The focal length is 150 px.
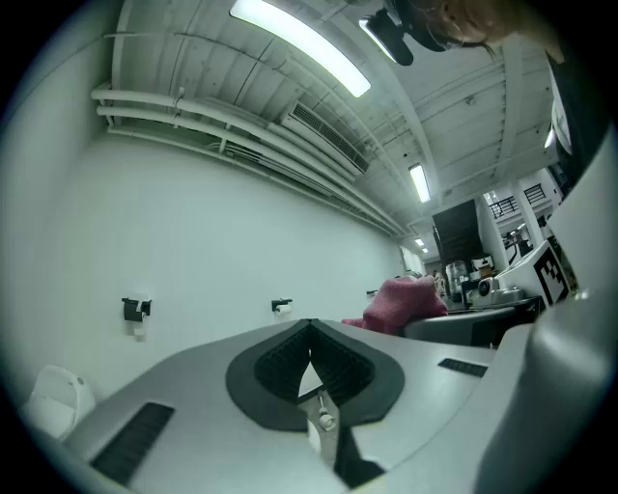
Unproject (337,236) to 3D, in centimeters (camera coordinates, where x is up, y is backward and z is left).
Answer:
(16.3, -223.0, -47.7)

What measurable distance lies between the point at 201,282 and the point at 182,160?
3.942ft

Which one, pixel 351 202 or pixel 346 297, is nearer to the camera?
pixel 346 297

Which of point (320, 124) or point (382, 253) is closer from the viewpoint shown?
point (320, 124)

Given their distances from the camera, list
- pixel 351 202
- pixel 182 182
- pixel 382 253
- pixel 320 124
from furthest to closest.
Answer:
pixel 382 253, pixel 351 202, pixel 320 124, pixel 182 182

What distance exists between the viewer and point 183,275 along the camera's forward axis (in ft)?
2.88

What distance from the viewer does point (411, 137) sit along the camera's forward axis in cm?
143.8

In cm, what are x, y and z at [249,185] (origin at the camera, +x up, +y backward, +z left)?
(68.4, -149.0, 62.9)

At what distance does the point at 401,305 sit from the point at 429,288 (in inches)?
1.07

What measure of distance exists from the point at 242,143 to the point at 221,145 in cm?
22.8

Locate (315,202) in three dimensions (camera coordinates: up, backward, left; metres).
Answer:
(0.685, -2.151, -0.131)

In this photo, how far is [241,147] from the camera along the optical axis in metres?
1.31

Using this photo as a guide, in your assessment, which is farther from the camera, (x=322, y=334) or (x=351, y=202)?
(x=351, y=202)

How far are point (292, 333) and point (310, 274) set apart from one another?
1582 millimetres

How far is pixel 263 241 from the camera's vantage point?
4.592 ft

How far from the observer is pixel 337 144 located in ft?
4.62

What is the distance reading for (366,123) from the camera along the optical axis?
53.41 inches

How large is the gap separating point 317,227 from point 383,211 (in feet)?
5.04

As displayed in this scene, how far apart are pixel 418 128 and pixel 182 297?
9.222ft

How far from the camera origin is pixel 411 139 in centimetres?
146.4

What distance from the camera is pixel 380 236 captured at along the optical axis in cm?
352.2

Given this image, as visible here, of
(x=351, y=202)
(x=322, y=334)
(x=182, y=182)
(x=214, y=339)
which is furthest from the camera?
(x=351, y=202)

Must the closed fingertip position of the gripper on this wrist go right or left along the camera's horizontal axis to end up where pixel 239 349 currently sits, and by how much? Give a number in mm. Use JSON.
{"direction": "left", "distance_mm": 40}

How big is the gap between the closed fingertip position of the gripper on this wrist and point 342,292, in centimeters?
192.8

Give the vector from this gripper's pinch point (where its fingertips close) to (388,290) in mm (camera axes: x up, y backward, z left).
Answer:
(15, -5, -64)

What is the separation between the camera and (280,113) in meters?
1.21

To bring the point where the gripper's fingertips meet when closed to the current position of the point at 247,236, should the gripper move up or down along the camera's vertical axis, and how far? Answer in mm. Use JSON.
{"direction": "up", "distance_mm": 152}
